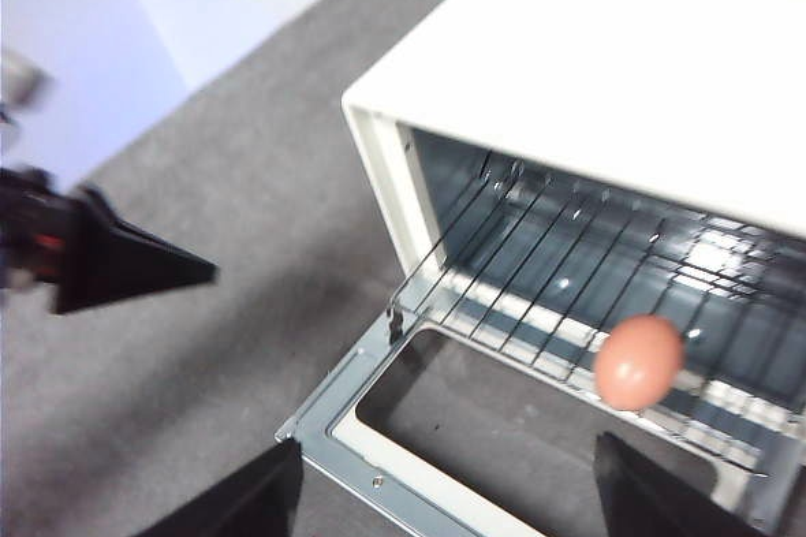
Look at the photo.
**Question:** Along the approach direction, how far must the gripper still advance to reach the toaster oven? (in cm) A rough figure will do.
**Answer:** 19 cm.

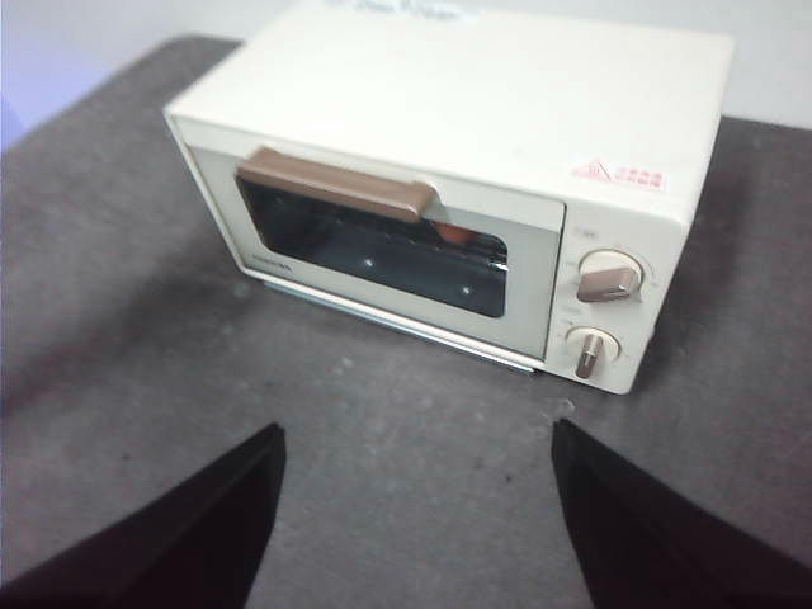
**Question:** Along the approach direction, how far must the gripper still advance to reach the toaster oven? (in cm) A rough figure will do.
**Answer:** 23 cm.

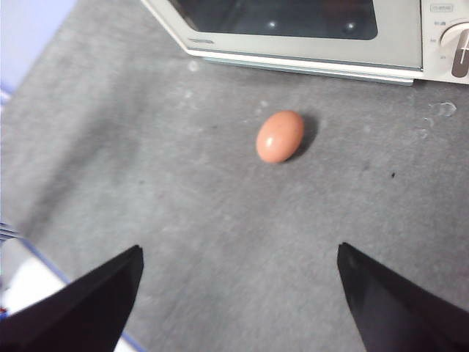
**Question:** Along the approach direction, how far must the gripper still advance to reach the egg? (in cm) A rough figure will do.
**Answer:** 21 cm.

